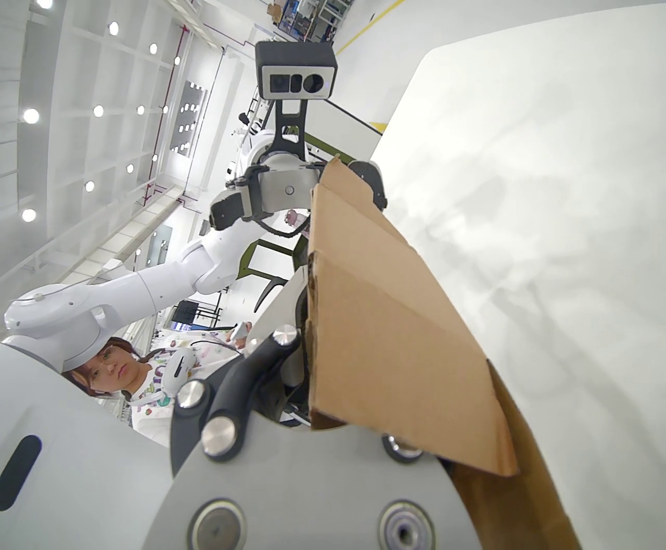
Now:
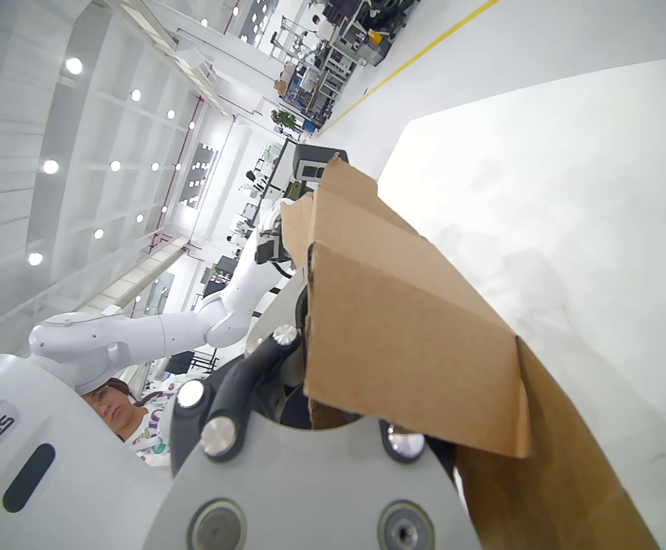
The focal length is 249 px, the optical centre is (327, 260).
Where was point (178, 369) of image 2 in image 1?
[184, 319]
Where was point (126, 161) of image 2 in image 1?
[109, 105]
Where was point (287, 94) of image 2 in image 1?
[283, 20]
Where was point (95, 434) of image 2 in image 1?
[84, 412]
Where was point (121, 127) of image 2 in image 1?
[100, 67]
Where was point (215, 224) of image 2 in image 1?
[210, 174]
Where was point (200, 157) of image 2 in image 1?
[188, 97]
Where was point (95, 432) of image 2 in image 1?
[85, 410]
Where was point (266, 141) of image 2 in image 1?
hidden
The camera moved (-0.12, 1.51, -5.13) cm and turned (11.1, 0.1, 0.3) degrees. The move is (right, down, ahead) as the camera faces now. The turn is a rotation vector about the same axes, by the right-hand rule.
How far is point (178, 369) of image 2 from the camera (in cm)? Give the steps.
Same point in image 1: (184, 319)
Lens distortion: small
With the camera's turn undone = (184, 319) rotated by (-11.1, -0.1, -0.3) degrees = (174, 374)
Parallax in y = 374 - 369 = 5 px, too small to triangulate
Depth ≈ 397.5 cm
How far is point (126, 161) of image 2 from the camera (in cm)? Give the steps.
Same point in image 1: (109, 105)
Lens distortion: too large to triangulate
Depth ≈ 461.5 cm
